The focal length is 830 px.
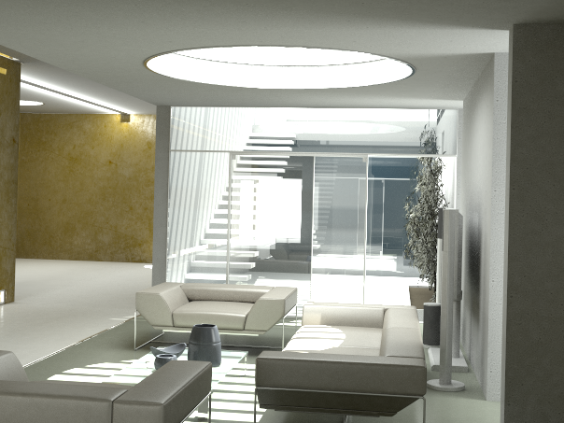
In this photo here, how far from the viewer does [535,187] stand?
17.6 ft

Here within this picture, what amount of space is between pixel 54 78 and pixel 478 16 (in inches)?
361

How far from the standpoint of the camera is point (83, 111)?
18075 mm

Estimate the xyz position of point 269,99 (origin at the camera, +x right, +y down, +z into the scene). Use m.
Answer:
(-0.15, -1.34, 9.88)

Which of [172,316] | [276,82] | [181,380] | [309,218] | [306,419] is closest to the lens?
[181,380]

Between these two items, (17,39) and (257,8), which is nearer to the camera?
(257,8)

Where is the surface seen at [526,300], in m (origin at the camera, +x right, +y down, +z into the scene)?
(1.58, 0.57, 5.39)

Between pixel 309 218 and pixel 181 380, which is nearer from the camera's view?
pixel 181 380

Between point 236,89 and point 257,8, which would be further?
point 236,89

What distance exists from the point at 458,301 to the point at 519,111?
9.59 feet

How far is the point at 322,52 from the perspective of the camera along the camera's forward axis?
8.15 m

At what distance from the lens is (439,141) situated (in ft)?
34.1

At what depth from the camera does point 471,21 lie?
5.33 metres

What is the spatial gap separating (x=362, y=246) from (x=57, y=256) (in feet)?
33.3

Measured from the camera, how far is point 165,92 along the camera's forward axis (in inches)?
374

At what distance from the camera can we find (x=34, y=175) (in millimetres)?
18661

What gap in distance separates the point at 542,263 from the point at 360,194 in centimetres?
519

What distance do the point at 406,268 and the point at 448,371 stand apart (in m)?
9.77

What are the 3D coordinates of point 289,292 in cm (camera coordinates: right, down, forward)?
(7, 82, 836)

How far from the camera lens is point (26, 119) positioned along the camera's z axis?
18.7 meters

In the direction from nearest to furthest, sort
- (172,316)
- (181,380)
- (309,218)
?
(181,380) < (172,316) < (309,218)

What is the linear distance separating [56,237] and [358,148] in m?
10.2

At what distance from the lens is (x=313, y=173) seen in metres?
10.6
